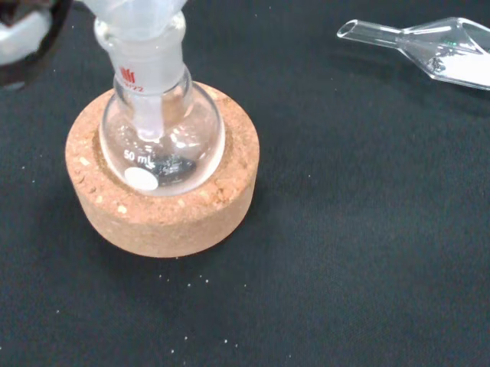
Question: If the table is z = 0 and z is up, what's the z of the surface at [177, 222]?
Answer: 2.9 centimeters

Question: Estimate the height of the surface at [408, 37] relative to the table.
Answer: 1.7 centimeters

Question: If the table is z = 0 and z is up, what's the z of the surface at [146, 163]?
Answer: 3.8 centimeters

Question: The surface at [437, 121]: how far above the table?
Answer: 0.0 centimeters

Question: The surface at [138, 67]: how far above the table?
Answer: 7.7 centimeters

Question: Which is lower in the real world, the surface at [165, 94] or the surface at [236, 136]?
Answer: the surface at [236, 136]

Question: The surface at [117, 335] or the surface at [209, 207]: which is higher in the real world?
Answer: the surface at [209, 207]

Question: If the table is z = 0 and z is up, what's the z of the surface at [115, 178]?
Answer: 3.1 centimeters

